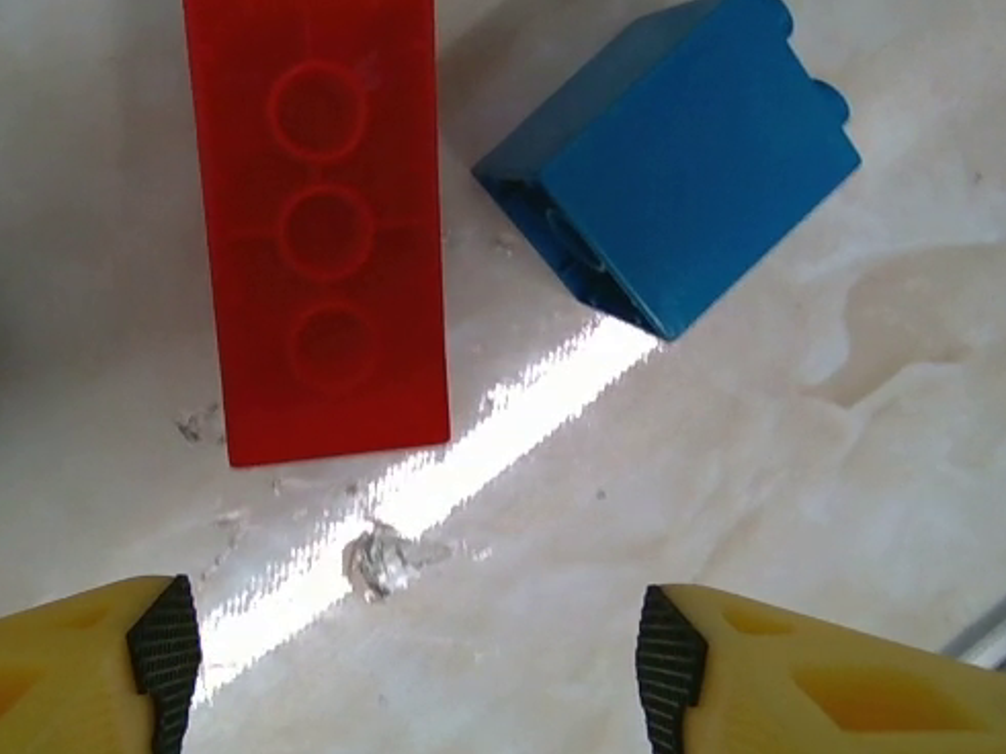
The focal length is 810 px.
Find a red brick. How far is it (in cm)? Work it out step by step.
Position in the image: (314, 218)
Opposite edges: (206, 226), (439, 205)
Size in pixels = √((439 - 206)² + (226 - 205)²) = 234 px
Real size ≈ 3.1 cm
Depth = focal length · real size / size in pixels = 810 · 3.1 / 234 = 10.7 cm
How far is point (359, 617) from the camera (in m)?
0.147
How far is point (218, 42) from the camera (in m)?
0.101
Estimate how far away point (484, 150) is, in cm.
13.4
